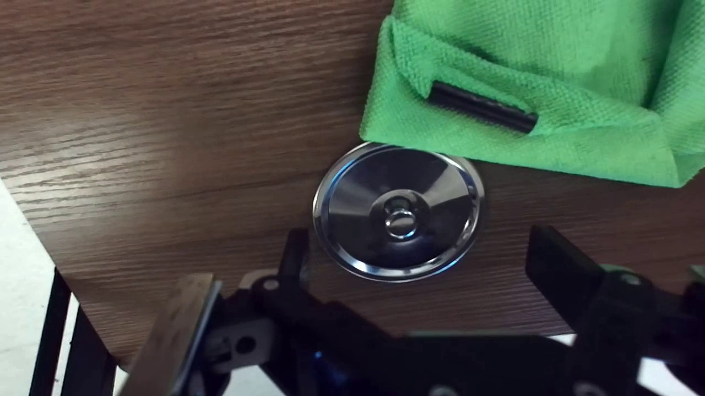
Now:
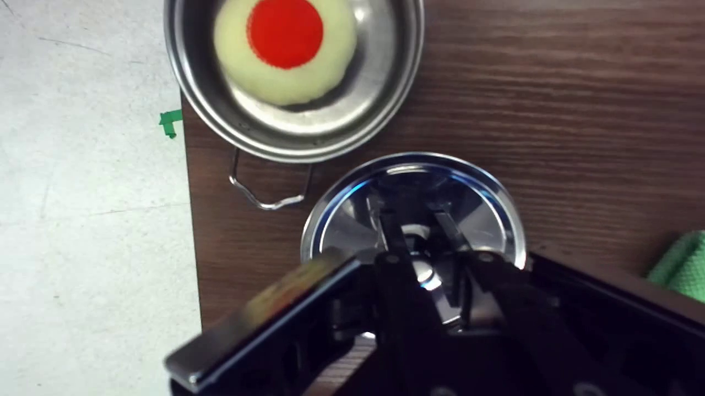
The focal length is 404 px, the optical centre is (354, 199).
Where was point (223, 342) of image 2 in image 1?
on the gripper
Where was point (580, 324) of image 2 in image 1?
on the gripper
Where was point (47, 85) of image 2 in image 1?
out of view
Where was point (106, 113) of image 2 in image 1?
out of view
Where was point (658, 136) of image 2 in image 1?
out of view
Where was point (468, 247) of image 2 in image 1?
on the gripper
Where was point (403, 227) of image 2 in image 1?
moved
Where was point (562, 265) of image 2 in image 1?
on the gripper
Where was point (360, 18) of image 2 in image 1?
out of view
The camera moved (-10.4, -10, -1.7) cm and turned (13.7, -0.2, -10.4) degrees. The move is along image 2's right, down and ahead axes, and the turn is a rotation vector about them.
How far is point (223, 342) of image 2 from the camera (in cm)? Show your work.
In image 1: it moves with the camera, so can't triangulate
Depth by eye ≈ 8.8 cm
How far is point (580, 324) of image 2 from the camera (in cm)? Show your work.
In image 1: it moves with the camera, so can't triangulate
Depth by eye ≈ 11.4 cm
